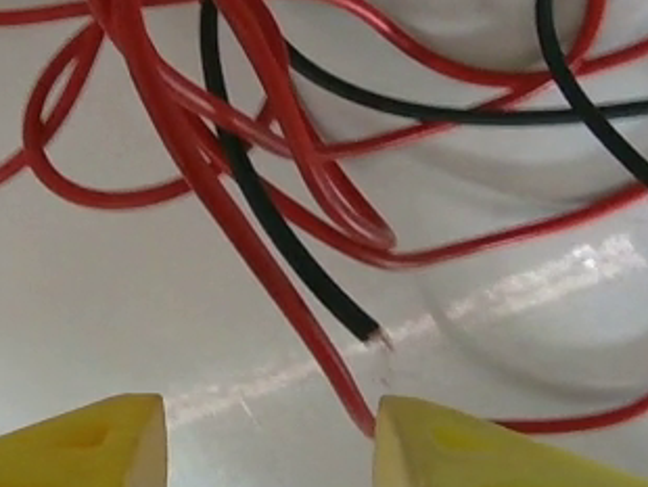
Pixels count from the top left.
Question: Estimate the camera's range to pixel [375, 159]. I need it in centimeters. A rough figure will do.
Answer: Maybe 17cm.

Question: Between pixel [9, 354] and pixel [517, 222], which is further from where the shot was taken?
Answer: Pixel [9, 354] is deeper.

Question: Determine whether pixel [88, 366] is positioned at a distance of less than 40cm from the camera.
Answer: yes

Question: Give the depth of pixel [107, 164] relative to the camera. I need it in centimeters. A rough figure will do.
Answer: It's about 18cm away.

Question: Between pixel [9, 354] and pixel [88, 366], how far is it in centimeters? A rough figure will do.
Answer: About 2cm apart.

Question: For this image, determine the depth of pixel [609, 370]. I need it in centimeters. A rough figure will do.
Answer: That's 18cm.

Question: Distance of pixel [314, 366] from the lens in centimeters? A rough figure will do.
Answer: The camera is 19cm from pixel [314, 366].

